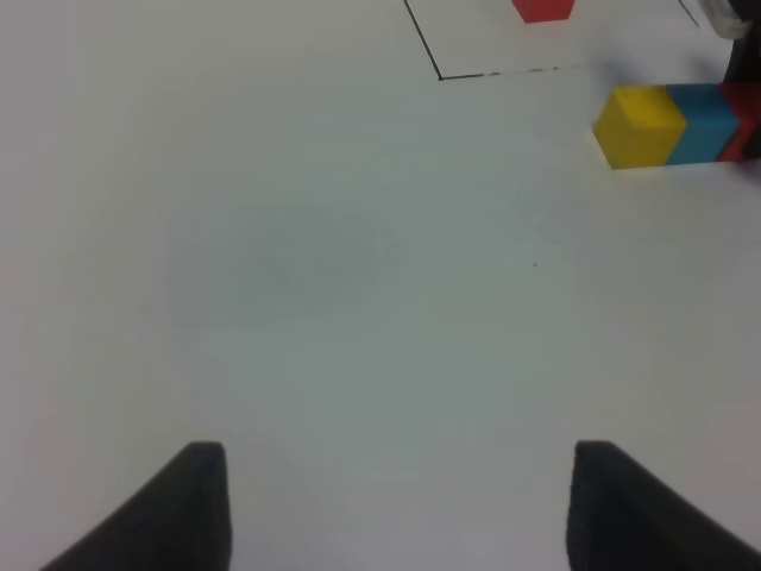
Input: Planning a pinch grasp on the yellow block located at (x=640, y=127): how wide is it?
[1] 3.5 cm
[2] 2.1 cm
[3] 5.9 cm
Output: [3]
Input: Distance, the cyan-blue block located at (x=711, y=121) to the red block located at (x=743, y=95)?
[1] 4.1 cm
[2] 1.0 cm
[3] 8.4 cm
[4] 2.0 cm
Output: [1]
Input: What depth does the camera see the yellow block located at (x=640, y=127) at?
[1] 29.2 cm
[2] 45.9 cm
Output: [2]
